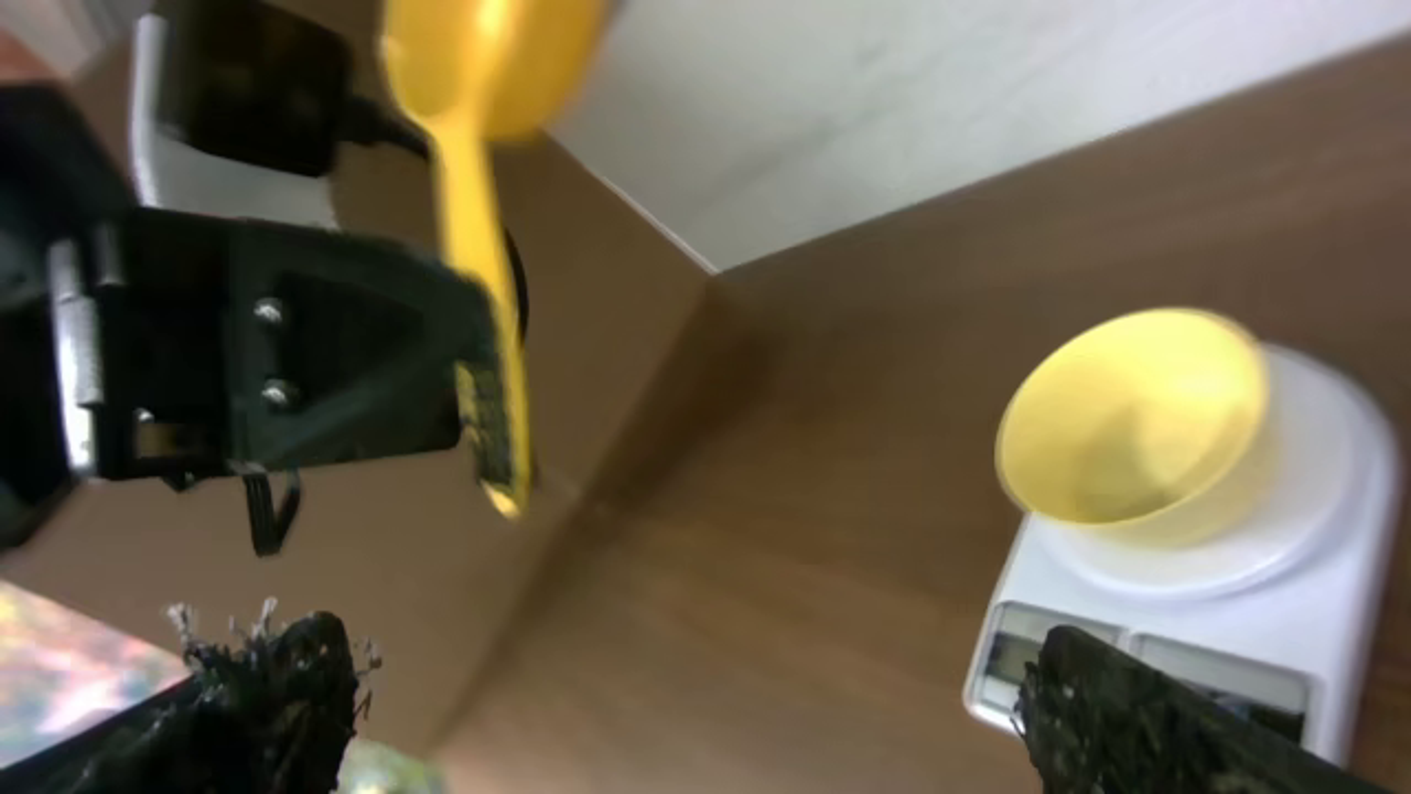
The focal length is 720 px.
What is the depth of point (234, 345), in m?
0.178
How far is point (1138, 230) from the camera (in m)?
0.499
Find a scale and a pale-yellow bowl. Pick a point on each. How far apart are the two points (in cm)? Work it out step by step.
Scale: at (1242, 609), depth ≈ 29.8 cm
Pale-yellow bowl: at (1134, 437), depth ≈ 36.1 cm
Difference in the image plane ≈ 6.9 cm
Depth difference = 36.1 - 29.8 = 6.3 cm
Straight-line distance = √(difference in the image plane² + depth difference²) = √(6.9² + 6.3²) = 9.3 cm
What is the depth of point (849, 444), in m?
0.614
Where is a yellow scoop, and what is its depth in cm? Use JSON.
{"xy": [481, 56], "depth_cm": 16.8}
